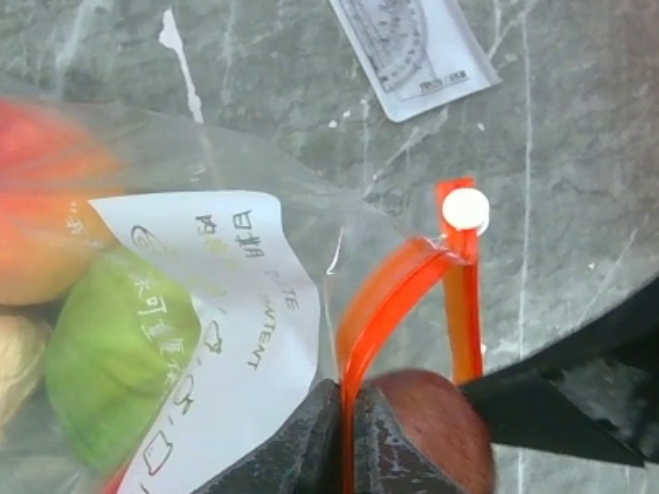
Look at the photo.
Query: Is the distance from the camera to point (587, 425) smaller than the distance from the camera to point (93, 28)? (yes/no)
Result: yes
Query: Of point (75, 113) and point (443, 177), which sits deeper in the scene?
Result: point (443, 177)
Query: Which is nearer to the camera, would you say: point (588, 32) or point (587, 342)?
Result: point (587, 342)
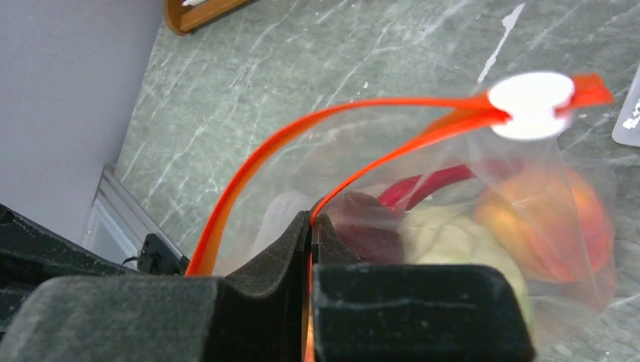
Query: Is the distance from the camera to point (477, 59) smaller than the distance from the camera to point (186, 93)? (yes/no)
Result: yes
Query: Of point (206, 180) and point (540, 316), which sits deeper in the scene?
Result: point (206, 180)
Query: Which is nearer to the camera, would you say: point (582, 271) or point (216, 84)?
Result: point (582, 271)
